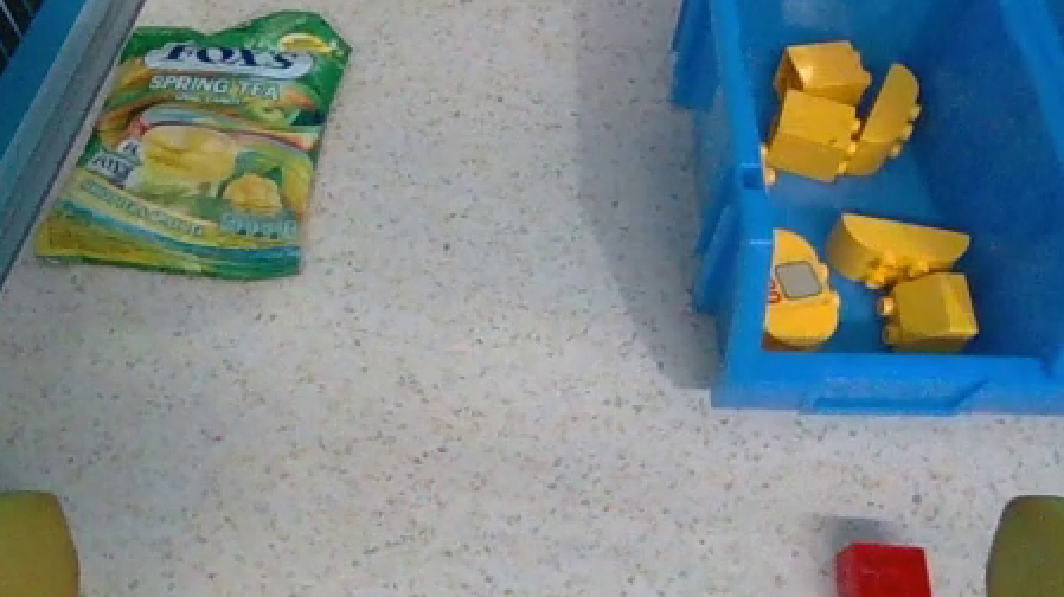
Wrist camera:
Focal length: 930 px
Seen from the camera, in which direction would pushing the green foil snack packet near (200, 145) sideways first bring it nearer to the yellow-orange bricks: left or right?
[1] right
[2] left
1
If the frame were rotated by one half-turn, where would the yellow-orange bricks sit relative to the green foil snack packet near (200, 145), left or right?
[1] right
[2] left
2
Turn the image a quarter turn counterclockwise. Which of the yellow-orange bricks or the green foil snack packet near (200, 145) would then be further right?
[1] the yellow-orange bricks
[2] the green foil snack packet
1
